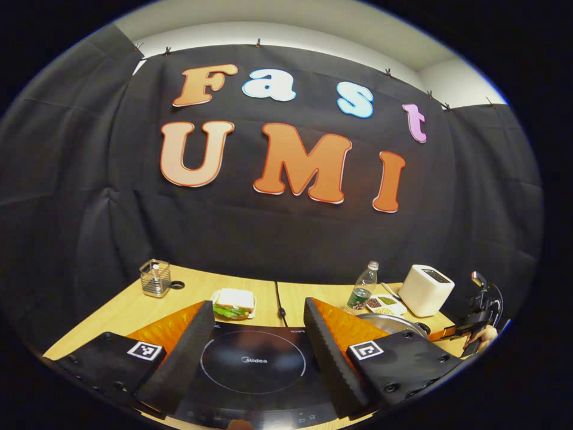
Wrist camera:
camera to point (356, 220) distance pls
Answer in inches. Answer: 30 inches.
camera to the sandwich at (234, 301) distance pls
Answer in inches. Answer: 19 inches.
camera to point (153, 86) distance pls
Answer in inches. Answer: 21 inches.
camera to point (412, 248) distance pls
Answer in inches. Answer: 34 inches.
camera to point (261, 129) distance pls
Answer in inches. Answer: 25 inches.
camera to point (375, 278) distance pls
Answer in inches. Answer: 19 inches.
